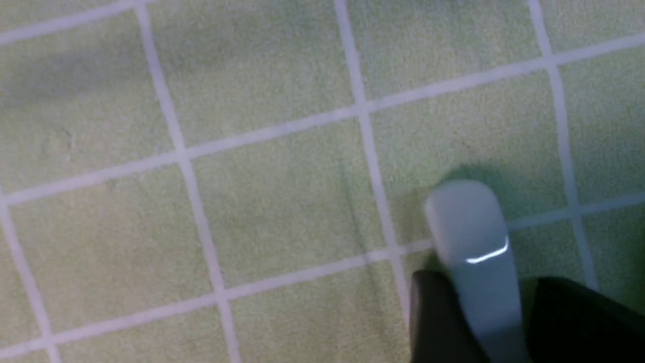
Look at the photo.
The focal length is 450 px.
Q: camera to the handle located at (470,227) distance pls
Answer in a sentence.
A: The z-distance from the camera to the handle located at (470,227) is 10.2 centimeters.
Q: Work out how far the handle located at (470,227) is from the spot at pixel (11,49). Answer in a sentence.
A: The straight-line distance between the handle located at (470,227) and the spot at pixel (11,49) is 11.6 centimeters.
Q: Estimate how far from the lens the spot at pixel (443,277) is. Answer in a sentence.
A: Looking through the camera, the spot at pixel (443,277) is about 10.5 centimeters away.
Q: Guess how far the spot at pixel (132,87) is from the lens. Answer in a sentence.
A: Relative to the camera, the spot at pixel (132,87) sits at a depth of 11.1 centimeters.
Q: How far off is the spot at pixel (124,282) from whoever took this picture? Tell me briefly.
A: The spot at pixel (124,282) sits 11.4 centimeters from the camera.
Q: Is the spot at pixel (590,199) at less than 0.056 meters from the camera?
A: no
